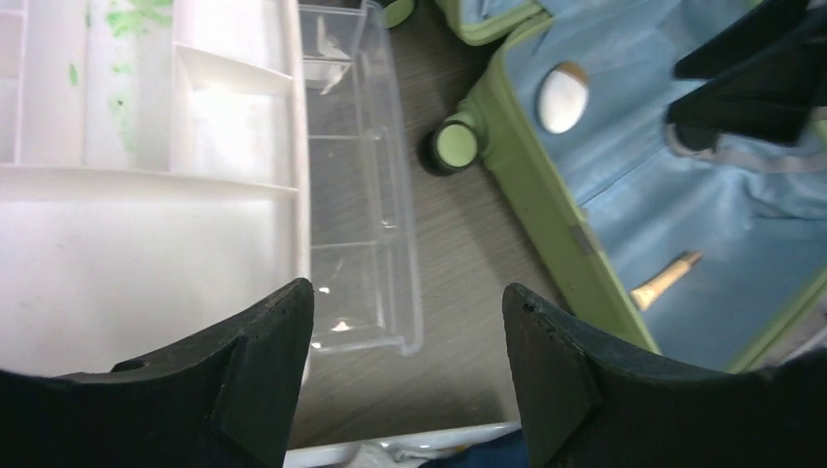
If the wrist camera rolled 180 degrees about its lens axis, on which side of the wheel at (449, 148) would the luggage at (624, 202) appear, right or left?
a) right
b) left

b

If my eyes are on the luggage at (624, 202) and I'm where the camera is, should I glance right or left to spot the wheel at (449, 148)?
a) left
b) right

a

